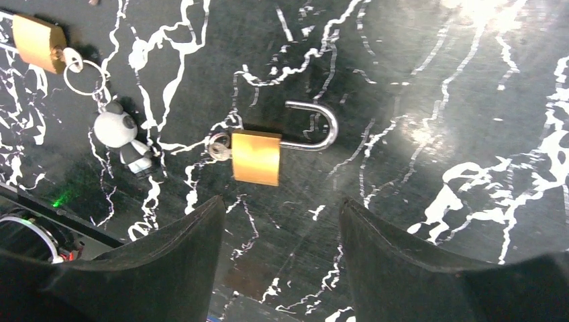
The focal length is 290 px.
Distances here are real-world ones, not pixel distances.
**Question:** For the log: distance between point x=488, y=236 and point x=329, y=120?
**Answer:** Around 136 millimetres.

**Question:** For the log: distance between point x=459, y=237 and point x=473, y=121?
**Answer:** Around 86 millimetres.

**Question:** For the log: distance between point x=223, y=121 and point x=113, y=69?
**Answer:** Around 82 millimetres.

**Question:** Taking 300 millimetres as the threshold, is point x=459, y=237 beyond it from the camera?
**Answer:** No.

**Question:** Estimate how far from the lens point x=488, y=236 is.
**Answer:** Around 195 millimetres.

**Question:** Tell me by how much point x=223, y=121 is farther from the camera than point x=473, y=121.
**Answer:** Around 34 millimetres.

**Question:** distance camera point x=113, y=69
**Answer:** Around 194 millimetres.

